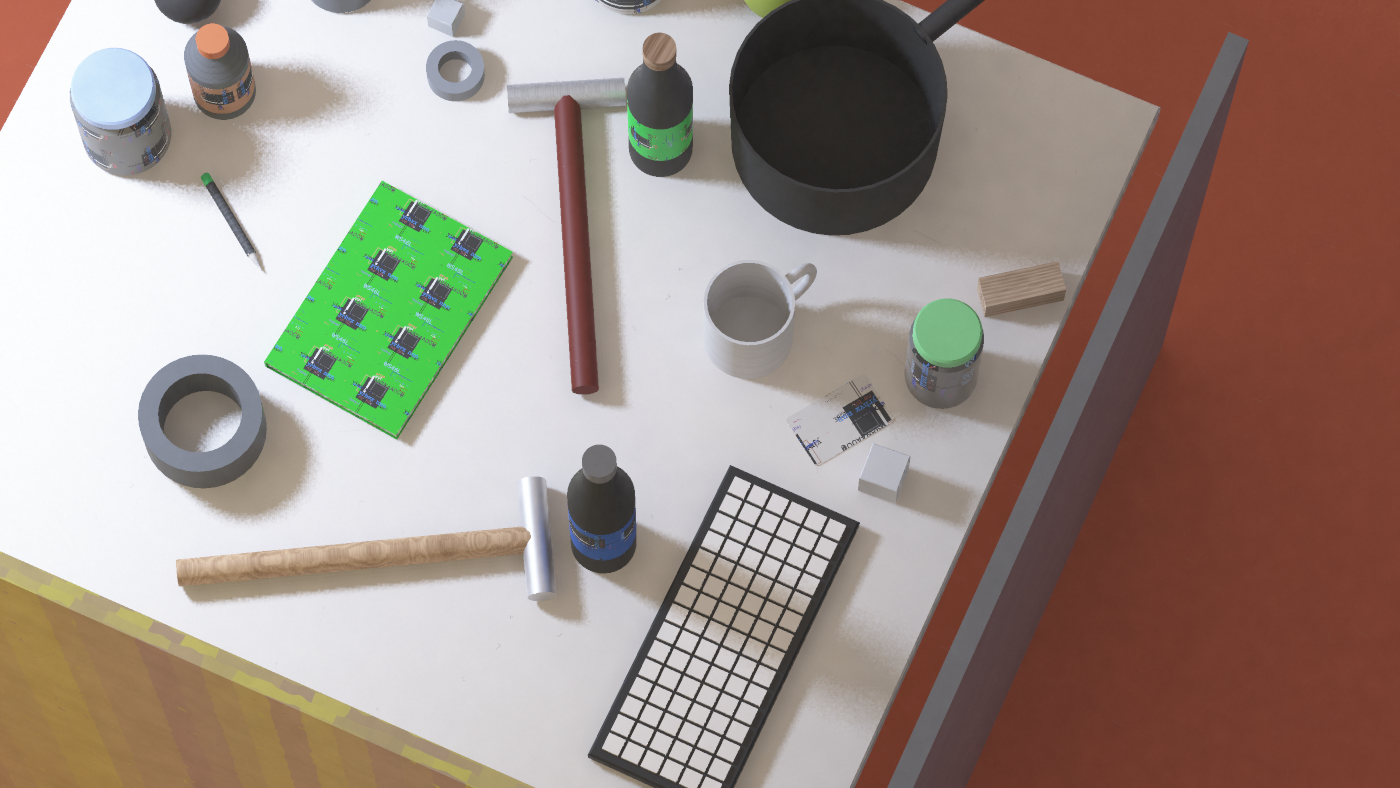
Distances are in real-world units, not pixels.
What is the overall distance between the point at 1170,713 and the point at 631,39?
3.143ft

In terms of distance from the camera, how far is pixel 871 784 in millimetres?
4768

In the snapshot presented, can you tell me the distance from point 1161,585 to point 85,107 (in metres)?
1.295

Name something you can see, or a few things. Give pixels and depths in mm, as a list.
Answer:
- jar [944, 353]: 4144 mm

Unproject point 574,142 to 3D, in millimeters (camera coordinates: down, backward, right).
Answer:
(-234, -4318, -117)

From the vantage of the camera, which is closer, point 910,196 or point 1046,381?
point 910,196

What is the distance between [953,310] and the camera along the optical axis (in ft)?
13.641

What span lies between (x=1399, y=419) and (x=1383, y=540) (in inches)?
5.36

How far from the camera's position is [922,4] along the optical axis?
16.600 ft

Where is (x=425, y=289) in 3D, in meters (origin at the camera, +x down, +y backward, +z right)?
(-0.096, -4.280, -0.253)

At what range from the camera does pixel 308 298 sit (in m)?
4.277

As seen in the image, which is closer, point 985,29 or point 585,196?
point 585,196

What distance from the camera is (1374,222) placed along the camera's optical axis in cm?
497.6

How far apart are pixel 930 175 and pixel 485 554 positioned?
55.5 centimetres

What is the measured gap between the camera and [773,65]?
4.367m

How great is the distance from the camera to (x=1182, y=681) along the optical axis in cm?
480.6

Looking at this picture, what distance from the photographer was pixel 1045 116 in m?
4.354
